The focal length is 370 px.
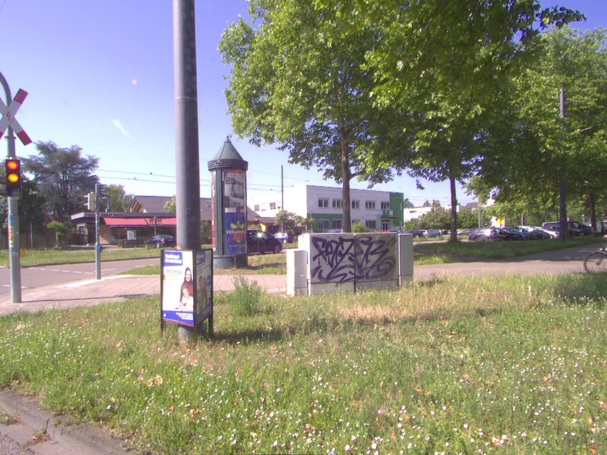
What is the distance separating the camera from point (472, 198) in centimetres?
3832

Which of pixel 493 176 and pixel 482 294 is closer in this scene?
pixel 482 294

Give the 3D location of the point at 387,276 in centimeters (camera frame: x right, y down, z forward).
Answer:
(204, 114, 918)

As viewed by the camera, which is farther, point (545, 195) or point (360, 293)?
point (545, 195)

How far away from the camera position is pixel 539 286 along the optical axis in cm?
871

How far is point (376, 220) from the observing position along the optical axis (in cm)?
7926

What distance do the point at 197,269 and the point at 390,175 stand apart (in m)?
25.5

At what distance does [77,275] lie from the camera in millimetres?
13747

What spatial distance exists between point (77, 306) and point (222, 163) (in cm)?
915

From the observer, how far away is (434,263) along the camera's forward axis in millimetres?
16620

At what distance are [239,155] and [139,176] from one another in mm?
14581

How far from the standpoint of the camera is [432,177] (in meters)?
21.3

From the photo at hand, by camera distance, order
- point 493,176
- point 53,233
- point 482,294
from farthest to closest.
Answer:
point 53,233 > point 493,176 > point 482,294

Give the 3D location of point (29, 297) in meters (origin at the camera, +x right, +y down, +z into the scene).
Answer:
(-6.79, 1.65, 8.81)

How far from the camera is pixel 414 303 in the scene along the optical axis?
6979mm

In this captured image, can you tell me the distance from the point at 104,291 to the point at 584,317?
10.4 meters

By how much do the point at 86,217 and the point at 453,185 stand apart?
138 feet

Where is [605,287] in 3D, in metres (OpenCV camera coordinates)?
(6.85, 1.32, 8.89)

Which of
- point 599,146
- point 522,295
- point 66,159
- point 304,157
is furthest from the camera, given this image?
point 66,159

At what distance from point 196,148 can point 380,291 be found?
6.04 meters

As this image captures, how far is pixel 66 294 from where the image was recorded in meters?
9.20

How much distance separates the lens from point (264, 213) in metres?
76.5

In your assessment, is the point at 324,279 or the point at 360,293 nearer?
the point at 360,293
